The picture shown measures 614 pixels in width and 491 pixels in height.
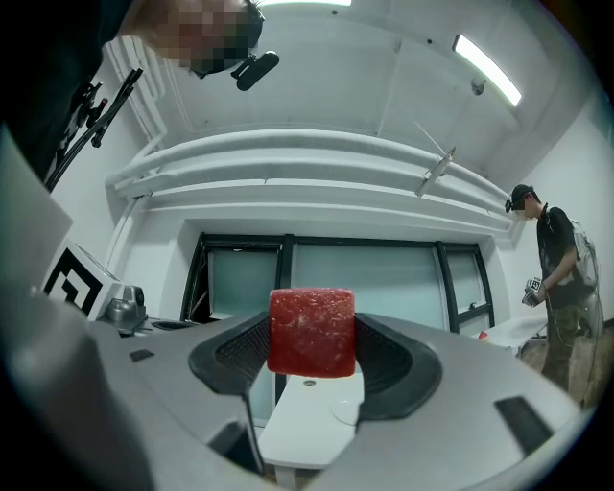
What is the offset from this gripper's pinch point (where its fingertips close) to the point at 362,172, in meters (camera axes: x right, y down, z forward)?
(0.322, -0.480, 0.678)

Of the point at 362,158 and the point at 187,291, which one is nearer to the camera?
the point at 362,158

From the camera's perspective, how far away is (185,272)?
3.071 feet

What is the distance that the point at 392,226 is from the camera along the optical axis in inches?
38.75

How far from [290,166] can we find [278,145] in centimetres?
14.4

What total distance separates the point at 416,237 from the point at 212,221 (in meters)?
1.691

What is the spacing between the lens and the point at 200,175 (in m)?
0.757

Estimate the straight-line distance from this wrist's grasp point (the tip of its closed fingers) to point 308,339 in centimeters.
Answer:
2.2

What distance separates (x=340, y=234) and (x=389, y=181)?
1.706 feet

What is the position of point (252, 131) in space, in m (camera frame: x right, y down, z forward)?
(-0.285, -0.568, 0.600)

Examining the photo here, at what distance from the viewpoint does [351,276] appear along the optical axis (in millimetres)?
1118

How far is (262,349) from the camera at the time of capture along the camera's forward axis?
0.296ft

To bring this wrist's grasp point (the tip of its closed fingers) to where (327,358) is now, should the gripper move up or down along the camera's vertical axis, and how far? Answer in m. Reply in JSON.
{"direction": "down", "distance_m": 0.034}

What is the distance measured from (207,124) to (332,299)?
1067 mm

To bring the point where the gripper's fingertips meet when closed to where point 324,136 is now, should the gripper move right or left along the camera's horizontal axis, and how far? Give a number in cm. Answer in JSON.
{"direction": "right", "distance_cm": 8.3}

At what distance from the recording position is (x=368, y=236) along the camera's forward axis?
44.87 inches

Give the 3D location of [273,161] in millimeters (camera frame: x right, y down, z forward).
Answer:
(-200, -467, 747)

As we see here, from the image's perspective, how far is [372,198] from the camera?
98.1cm

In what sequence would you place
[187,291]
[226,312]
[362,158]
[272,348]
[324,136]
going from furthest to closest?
[226,312], [187,291], [362,158], [324,136], [272,348]

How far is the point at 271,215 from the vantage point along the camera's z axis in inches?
37.76

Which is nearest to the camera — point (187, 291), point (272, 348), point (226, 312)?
point (272, 348)

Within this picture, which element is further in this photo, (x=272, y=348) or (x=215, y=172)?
(x=215, y=172)

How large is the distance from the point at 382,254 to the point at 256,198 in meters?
1.122

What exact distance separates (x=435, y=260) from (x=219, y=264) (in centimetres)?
205.6

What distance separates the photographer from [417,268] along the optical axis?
1.140 m

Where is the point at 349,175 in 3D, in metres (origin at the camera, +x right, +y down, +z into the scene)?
(0.243, -0.413, 0.806)

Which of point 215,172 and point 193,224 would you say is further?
point 193,224
